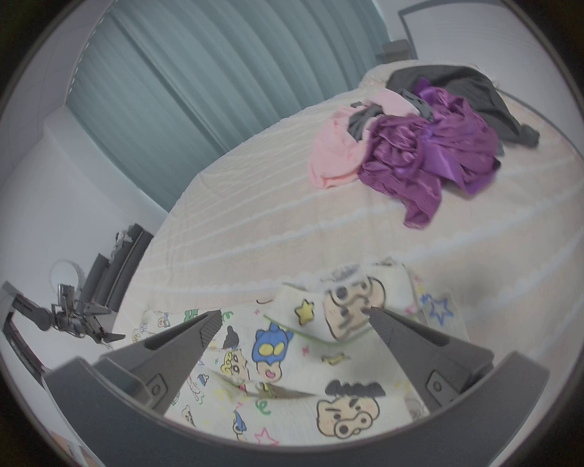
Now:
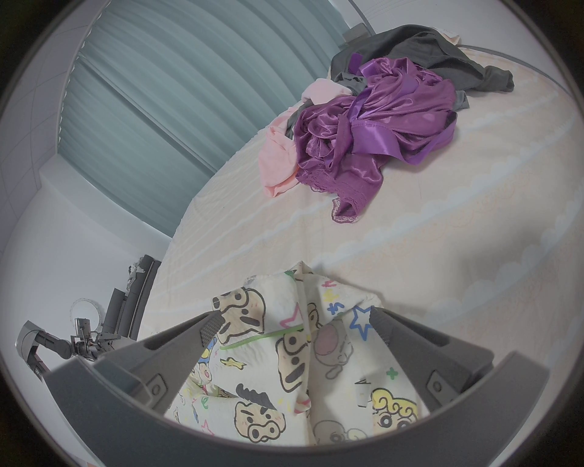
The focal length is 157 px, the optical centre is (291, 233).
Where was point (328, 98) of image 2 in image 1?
[401, 113]
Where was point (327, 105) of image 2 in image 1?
[405, 120]
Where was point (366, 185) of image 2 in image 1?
[430, 199]
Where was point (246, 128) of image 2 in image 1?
[266, 112]
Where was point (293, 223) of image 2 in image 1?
[357, 219]
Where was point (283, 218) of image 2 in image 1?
[343, 212]
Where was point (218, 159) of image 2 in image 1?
[231, 138]
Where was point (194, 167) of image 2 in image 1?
[204, 142]
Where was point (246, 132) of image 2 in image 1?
[265, 116]
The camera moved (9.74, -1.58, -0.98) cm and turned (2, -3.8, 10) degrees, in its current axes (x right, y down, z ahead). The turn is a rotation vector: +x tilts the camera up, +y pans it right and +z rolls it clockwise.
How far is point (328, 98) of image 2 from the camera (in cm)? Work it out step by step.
In image 1: (401, 113)
Lens distortion: too large to triangulate
Depth ≈ 18.5 cm
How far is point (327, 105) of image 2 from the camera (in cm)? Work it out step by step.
In image 1: (405, 120)
Lens distortion: too large to triangulate
Depth ≈ 17.2 cm
